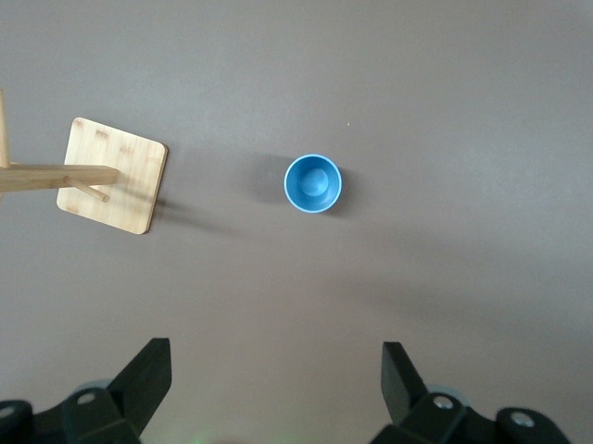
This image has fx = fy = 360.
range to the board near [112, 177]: 57.8 cm
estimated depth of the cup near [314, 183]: 58.1 cm
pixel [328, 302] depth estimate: 62.0 cm
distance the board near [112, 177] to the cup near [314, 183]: 32.7 cm
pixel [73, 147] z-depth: 58.8 cm
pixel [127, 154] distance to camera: 58.6 cm
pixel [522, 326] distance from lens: 61.2 cm
